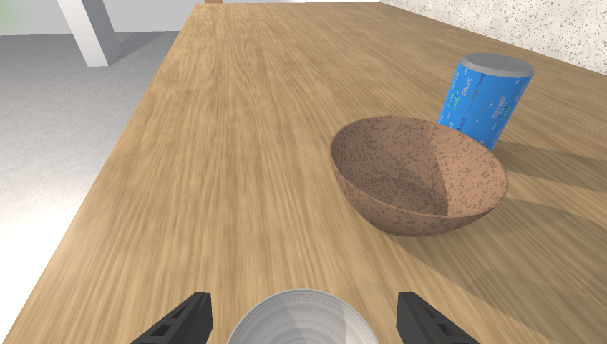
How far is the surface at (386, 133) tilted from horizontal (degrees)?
68

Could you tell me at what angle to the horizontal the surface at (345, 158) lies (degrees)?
62

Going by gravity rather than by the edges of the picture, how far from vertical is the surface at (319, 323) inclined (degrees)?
47

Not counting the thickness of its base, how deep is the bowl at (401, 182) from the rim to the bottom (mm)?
59

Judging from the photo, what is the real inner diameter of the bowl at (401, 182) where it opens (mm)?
142

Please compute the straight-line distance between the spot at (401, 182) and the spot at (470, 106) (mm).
118

